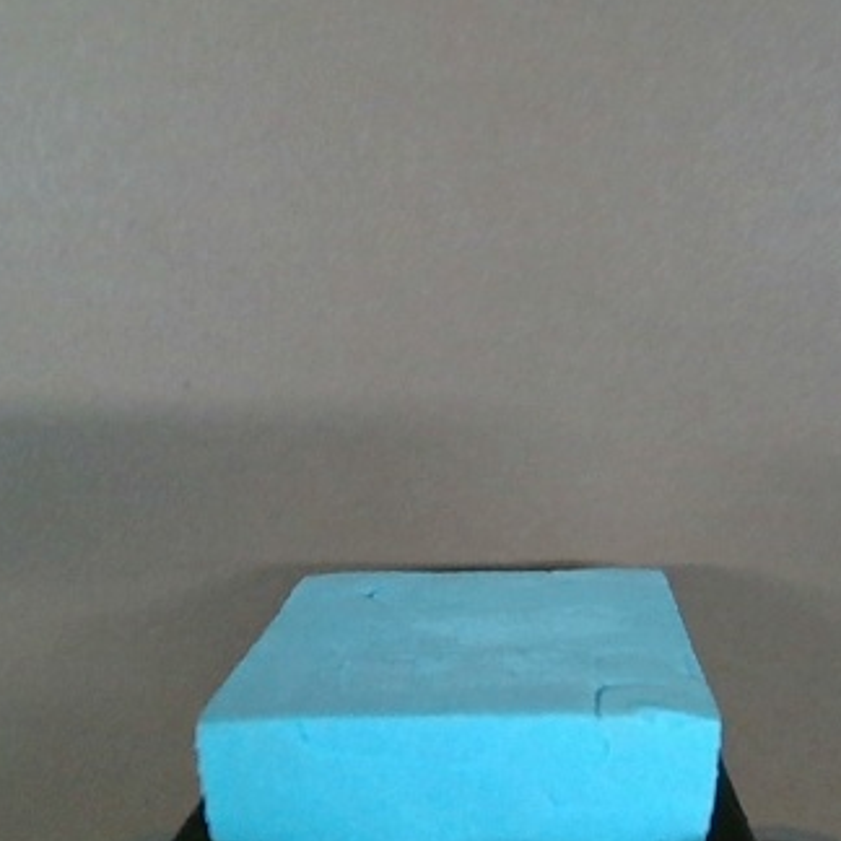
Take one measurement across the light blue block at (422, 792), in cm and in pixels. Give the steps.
Actual span ≈ 5.9 cm
Edges: (206, 792), (712, 792)
Apparent span = 712 - 206 = 506 px
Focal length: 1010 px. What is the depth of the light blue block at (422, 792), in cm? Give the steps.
Depth = focal length · actual span / apparent span = 1010 · 5.9 / 506 = 11.8 cm
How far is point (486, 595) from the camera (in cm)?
15.9
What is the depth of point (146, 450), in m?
0.194
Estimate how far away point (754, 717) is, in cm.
19.4
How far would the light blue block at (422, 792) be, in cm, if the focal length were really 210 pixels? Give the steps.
Depth = focal length · actual span / apparent span = 210 · 5.9 / 506 = 2.4 cm
